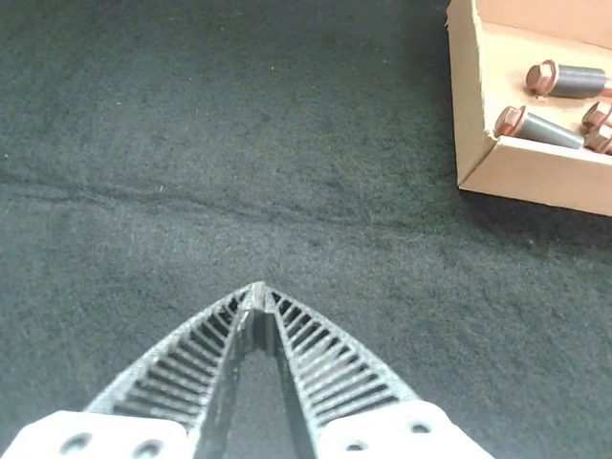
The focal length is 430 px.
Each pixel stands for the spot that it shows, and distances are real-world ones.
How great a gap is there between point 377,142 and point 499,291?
98mm

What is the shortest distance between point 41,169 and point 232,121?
94 millimetres

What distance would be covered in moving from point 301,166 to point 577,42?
24.2cm

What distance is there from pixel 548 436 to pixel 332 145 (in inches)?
6.46

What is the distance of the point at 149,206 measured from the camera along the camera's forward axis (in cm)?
20.0

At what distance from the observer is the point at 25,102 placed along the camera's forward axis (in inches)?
8.57

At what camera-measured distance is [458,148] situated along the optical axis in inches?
9.74

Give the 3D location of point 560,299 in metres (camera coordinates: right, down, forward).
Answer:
(0.126, 0.038, 0.209)

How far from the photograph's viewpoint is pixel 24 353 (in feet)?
0.535

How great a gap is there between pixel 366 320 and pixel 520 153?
0.108m

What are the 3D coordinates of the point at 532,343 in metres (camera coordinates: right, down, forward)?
(0.105, 0.055, 0.196)

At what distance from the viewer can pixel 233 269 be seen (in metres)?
0.192

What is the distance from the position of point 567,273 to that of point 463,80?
12.2 centimetres

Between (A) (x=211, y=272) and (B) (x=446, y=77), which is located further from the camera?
(B) (x=446, y=77)

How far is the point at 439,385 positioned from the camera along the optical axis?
0.182 meters

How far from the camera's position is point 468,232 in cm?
22.1

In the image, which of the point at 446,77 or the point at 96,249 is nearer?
the point at 96,249

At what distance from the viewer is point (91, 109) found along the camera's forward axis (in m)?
0.222

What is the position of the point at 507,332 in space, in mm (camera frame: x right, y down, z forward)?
(94, 50, 197)

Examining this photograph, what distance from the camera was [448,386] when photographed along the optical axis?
0.596 feet
